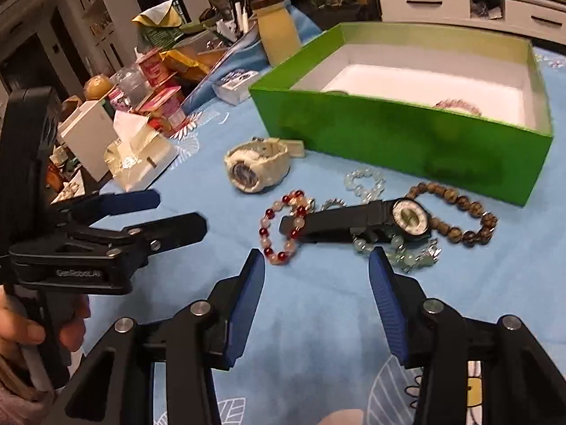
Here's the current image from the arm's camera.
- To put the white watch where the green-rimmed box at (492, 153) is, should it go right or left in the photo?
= right
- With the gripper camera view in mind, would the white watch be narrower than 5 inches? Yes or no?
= Yes
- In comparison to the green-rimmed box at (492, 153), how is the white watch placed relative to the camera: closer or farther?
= farther
